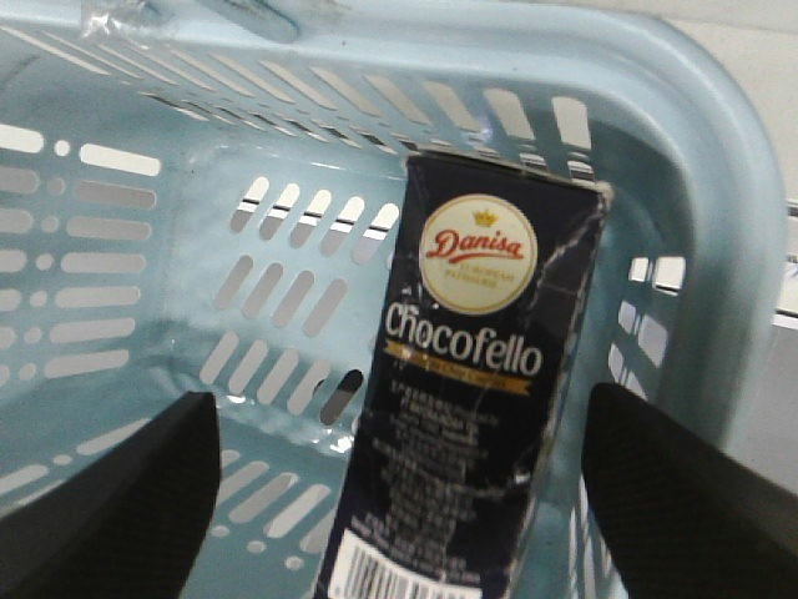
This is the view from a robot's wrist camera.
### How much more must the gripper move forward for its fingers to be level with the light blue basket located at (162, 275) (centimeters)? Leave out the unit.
20.7

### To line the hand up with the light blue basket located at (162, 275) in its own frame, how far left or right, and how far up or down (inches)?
4.8 to the left, 1.8 down

